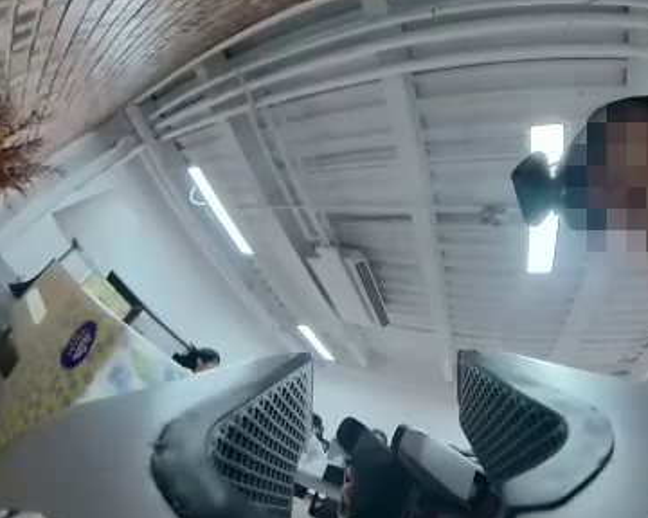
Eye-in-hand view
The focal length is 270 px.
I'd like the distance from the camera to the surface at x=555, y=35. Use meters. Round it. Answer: about 0.84 meters
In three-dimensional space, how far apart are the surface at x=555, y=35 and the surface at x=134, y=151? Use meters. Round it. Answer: about 3.89 meters
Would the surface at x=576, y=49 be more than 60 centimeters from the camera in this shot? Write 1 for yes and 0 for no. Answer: 1
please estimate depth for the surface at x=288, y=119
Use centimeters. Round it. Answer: about 228 centimeters
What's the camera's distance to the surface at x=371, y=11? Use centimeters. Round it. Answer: about 118 centimeters
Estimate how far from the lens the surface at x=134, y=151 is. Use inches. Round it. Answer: about 105 inches
